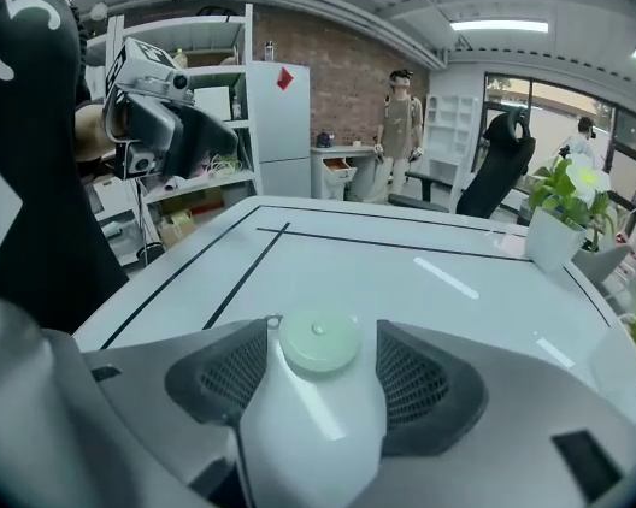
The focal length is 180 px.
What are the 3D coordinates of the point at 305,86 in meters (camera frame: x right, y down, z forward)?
(-0.109, -1.439, 1.186)

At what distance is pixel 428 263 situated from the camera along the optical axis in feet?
0.588

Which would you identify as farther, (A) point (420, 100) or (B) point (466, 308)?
(A) point (420, 100)

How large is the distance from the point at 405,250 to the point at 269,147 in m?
1.565

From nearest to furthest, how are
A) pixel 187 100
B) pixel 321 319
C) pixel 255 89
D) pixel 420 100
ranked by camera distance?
pixel 321 319
pixel 187 100
pixel 255 89
pixel 420 100

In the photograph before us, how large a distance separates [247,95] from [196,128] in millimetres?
1363

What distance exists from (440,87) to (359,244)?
179.90 inches

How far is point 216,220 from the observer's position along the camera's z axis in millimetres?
259

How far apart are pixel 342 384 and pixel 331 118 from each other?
2.734 metres

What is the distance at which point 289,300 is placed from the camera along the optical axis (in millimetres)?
146

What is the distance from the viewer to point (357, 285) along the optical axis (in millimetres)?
158

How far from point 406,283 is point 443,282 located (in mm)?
40

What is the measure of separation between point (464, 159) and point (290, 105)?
3259 mm

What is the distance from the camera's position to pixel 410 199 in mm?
673

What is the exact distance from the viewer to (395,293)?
0.492 feet

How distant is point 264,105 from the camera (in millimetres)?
1139

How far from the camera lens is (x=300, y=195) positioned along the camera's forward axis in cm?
180.4

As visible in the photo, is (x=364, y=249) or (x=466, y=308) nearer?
(x=466, y=308)

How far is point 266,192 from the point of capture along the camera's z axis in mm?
1594

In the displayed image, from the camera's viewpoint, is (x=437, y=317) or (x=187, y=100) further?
(x=187, y=100)

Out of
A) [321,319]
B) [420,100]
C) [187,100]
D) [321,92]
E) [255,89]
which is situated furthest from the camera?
[420,100]

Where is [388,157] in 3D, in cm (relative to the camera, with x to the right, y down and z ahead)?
(82.6, -111.1, 185.1)

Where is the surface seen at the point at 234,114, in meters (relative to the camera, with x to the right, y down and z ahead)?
(-0.704, -1.140, 1.174)
